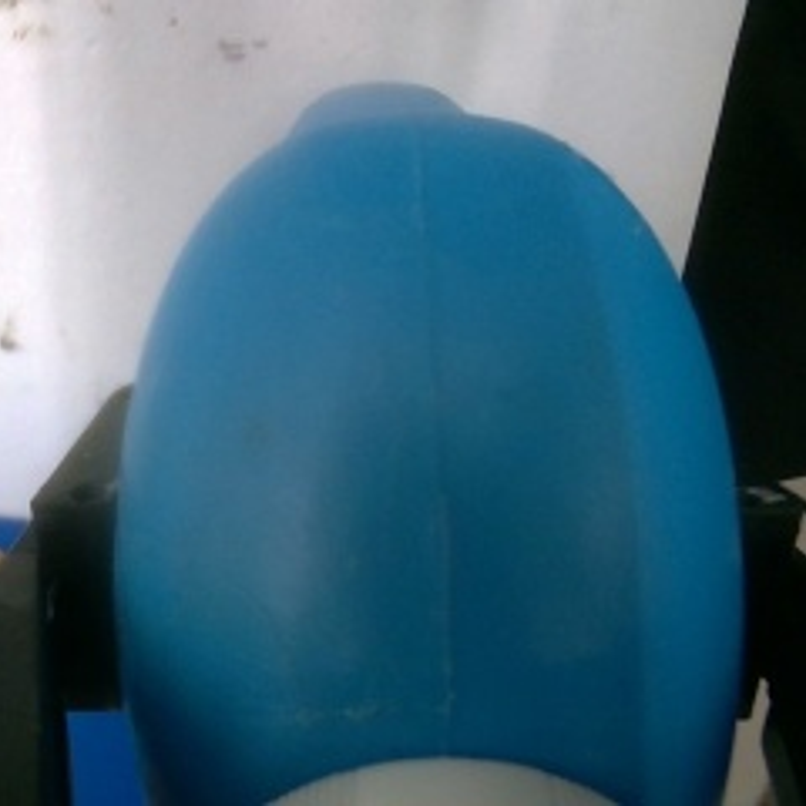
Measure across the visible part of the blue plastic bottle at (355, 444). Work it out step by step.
Actual size: about 5.8 cm
Edge pixels: (126, 443), (724, 447)
Size in pixels = sqrt((724 - 126)^2 + (447 - 443)^2) = 598 px
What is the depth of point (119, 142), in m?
0.26
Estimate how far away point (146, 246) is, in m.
0.27
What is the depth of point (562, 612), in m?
0.06
